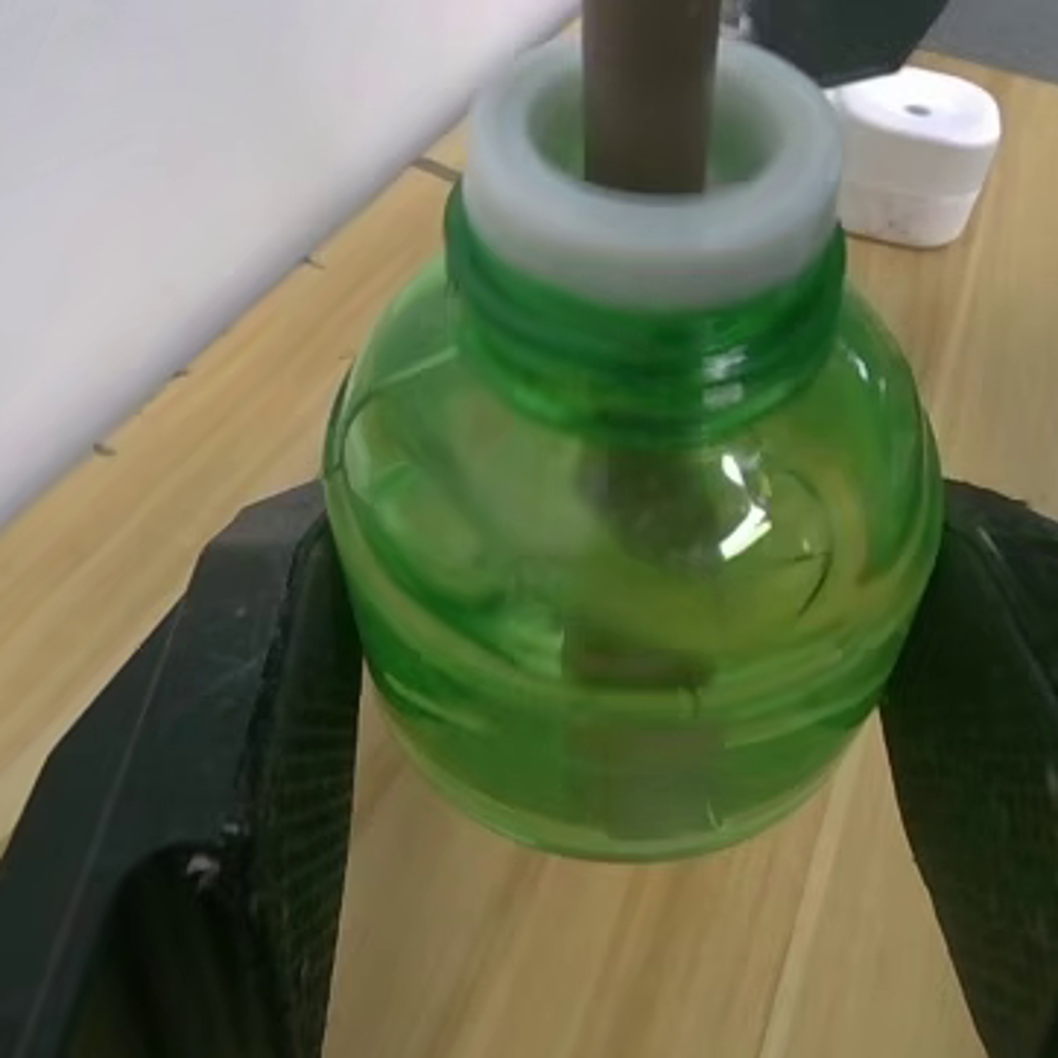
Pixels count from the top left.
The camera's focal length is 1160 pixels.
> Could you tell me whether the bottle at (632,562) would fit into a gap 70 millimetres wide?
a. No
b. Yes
b.
